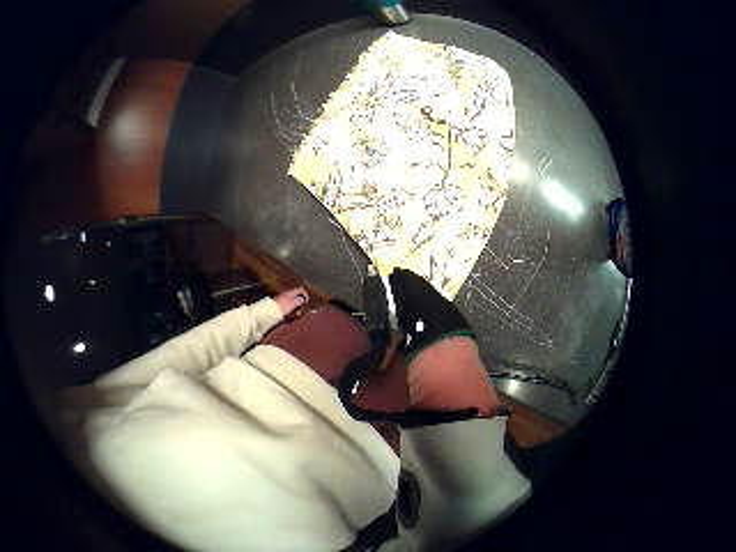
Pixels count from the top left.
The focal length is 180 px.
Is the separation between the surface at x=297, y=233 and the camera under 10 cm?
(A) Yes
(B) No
B
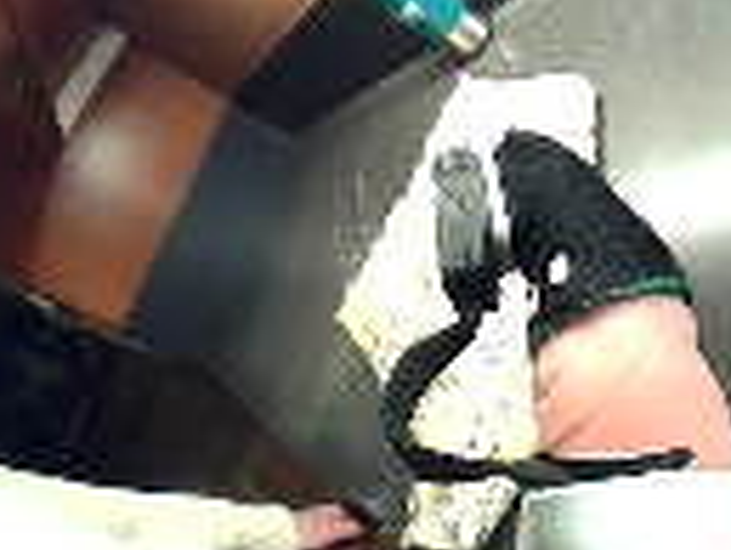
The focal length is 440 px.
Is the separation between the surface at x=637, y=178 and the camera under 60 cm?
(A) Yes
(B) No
A
